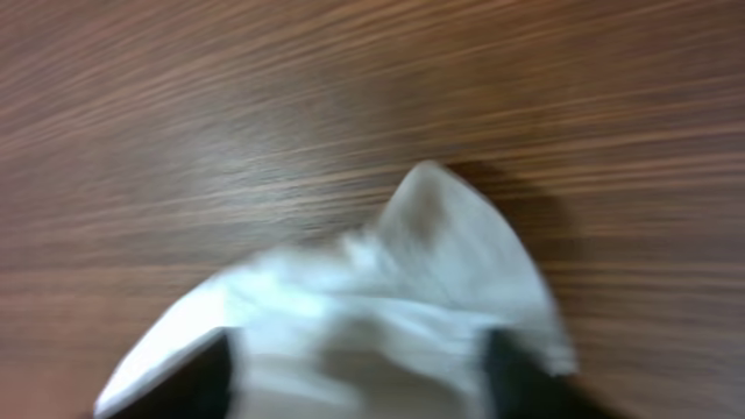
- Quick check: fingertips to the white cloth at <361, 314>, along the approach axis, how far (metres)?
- Close to 0.010 meters.
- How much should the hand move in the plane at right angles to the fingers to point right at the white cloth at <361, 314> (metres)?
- 0.002 meters left and 0.002 meters up.
